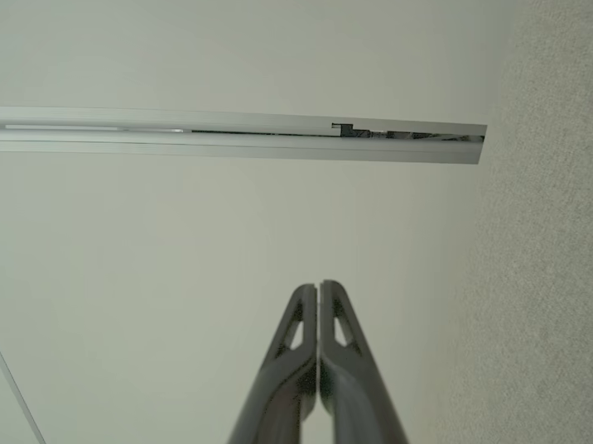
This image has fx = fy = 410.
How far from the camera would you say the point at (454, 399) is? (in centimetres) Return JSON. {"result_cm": 36.9}
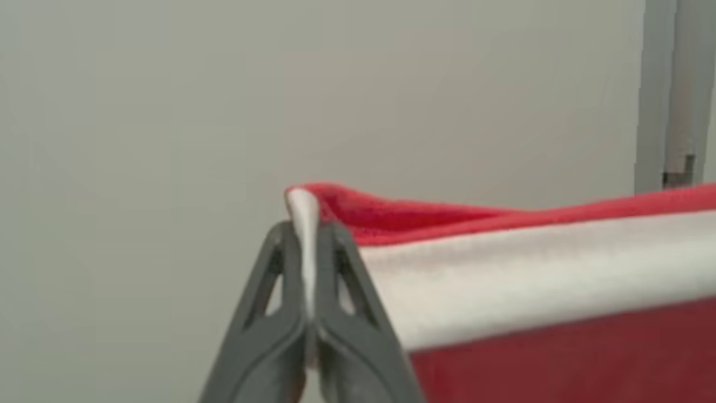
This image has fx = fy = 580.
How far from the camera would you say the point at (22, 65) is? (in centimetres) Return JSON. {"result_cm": 37.8}
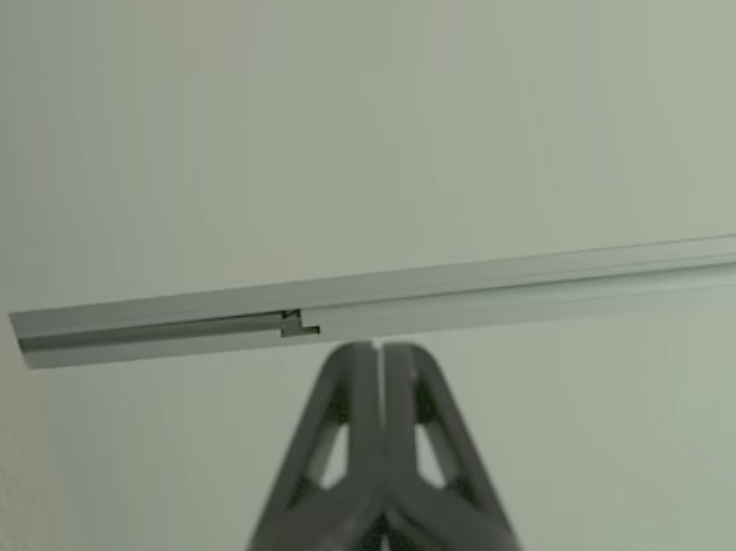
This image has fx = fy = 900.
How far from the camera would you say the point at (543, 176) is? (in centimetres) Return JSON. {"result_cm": 71.6}
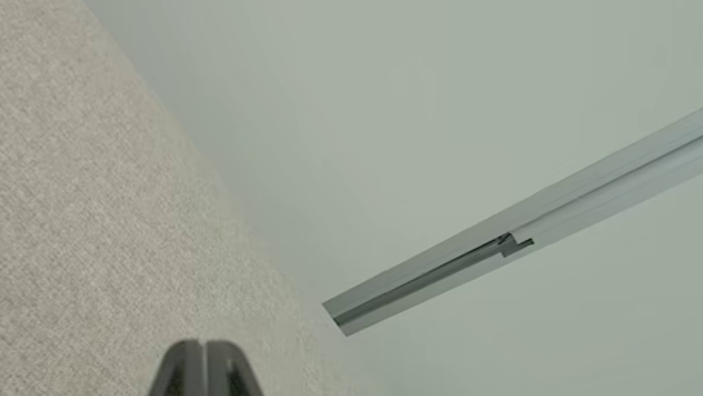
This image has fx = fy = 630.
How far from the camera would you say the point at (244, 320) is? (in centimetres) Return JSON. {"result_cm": 29.5}
